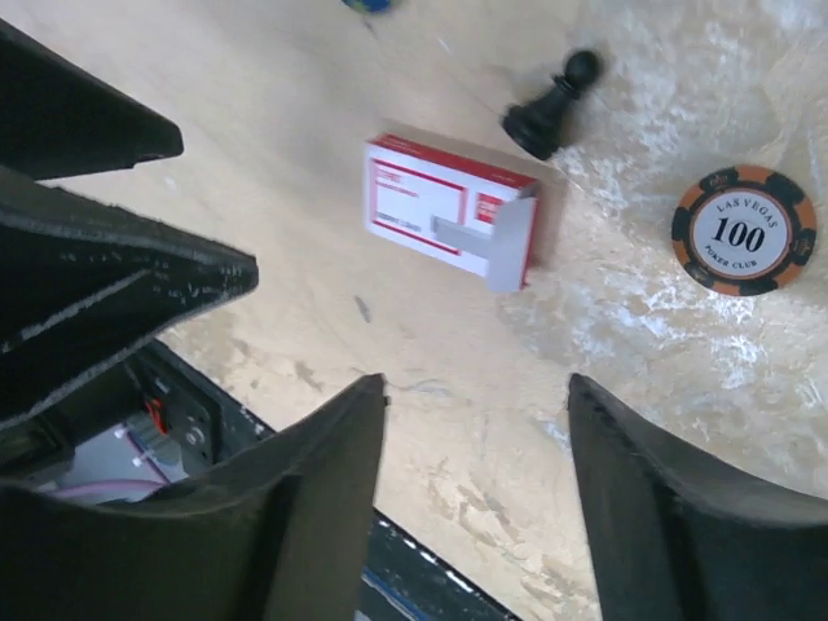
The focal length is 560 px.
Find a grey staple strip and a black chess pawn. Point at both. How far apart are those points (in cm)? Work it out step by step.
Grey staple strip: pixel (503, 241), depth ≈ 19.6 cm
Black chess pawn: pixel (551, 108), depth ≈ 17.1 cm
Offset across the image ≈ 4.0 cm
Depth offset = 19.6 - 17.1 = 2.5 cm
Total distance = sqrt(offset across the image^2 + depth offset^2) = sqrt(4.0^2 + 2.5^2) = 4.7 cm
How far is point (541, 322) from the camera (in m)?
0.222
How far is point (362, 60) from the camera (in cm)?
21.4
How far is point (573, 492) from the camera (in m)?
0.251
